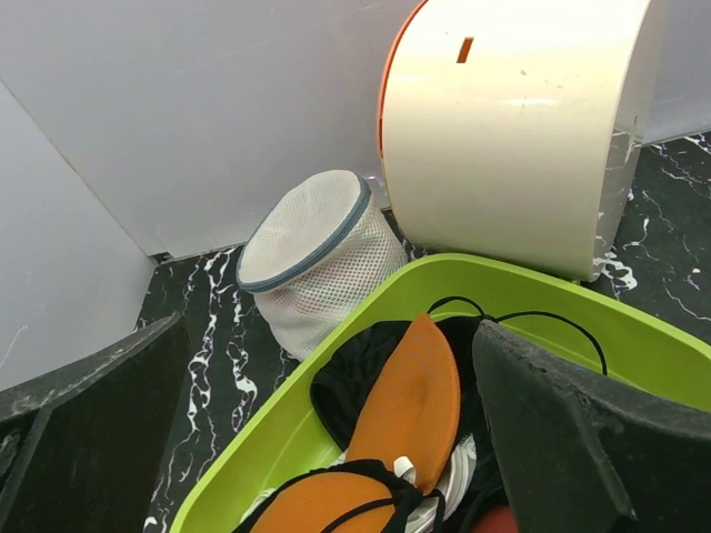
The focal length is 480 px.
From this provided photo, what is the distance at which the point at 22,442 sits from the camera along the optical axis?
0.069 meters

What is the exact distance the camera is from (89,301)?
0.587 metres

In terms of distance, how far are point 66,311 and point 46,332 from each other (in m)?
0.039

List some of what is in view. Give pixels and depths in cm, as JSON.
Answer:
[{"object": "tub", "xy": [594, 328], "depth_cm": 37.3}]

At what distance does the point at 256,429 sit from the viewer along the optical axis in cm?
37.0

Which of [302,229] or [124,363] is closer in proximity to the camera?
[124,363]

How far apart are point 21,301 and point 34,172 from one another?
15.9cm

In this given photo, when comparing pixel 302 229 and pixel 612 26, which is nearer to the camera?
pixel 612 26

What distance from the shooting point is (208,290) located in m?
0.618

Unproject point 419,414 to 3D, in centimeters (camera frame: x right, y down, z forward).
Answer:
(4.5, 10.6, 34.3)

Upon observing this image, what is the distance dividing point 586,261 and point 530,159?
0.323ft

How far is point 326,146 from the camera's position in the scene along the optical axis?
60.1 centimetres

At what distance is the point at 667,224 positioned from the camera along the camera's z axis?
1.614 feet

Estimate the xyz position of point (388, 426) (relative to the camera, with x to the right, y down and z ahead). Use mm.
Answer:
(24, 119, 355)

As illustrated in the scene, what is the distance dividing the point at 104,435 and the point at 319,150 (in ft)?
1.779

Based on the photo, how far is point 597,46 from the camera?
0.304 m

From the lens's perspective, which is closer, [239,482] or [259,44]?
[239,482]

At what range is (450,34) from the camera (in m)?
0.360
